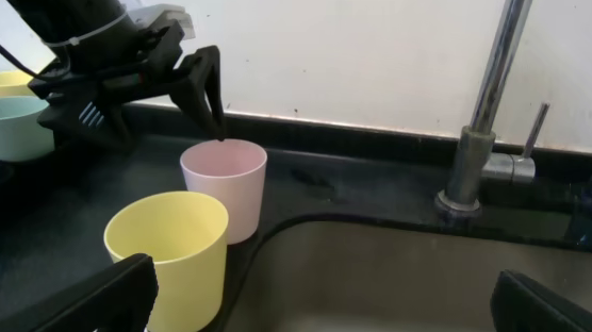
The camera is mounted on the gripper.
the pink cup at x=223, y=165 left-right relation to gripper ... left
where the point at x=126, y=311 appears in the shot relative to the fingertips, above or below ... below
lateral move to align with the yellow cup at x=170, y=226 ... left by 12.6 cm
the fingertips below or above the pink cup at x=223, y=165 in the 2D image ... below
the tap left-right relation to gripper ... right
